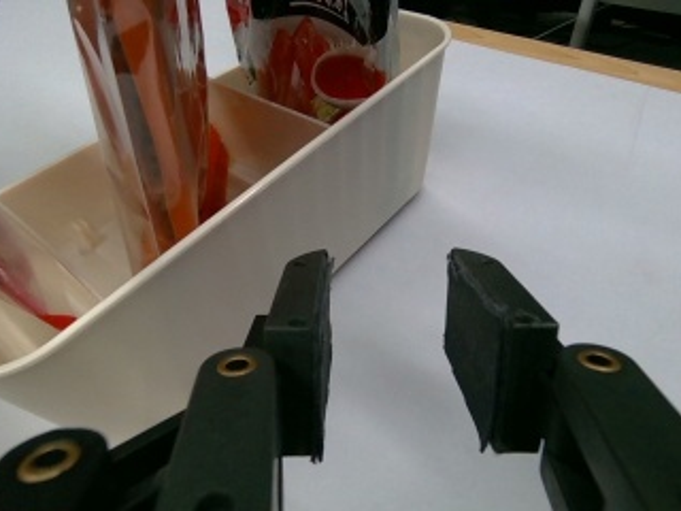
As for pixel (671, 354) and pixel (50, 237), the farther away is pixel (50, 237).
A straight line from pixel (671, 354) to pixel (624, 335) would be 1.9 centimetres long.
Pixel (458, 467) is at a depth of 17.5 centimetres.
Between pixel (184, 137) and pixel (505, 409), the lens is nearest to pixel (505, 409).
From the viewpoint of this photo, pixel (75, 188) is 24.6 centimetres away.
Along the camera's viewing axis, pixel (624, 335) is 20.6 centimetres out.
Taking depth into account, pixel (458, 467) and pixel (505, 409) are 11.6 centimetres apart.
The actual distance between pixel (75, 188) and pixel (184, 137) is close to 16.2 centimetres.
